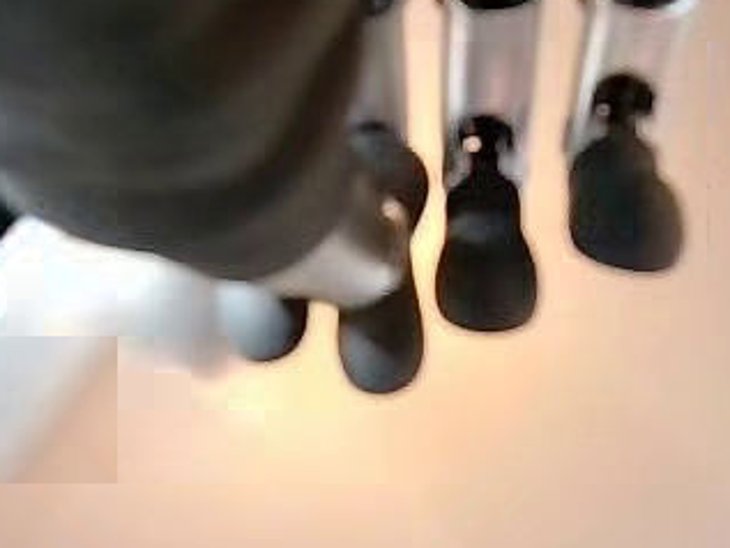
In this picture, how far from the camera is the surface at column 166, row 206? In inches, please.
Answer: 2.5 inches
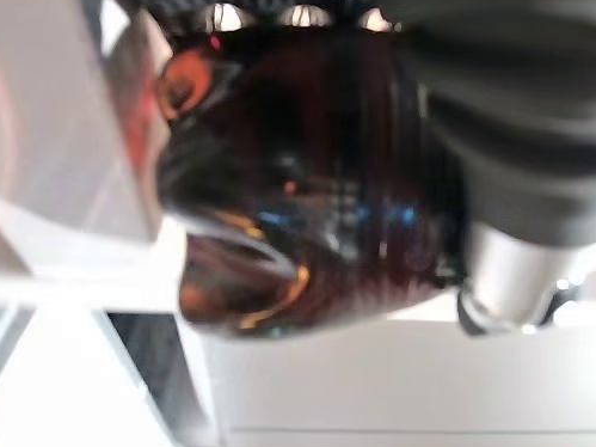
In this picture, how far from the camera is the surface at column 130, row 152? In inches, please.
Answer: 3.8 inches
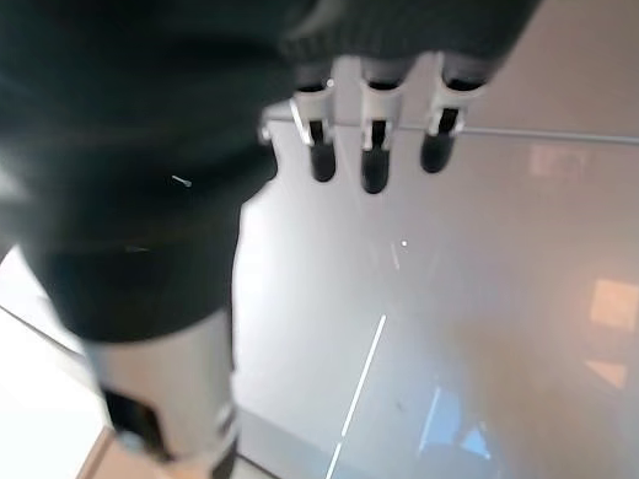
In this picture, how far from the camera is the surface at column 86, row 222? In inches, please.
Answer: 2.4 inches
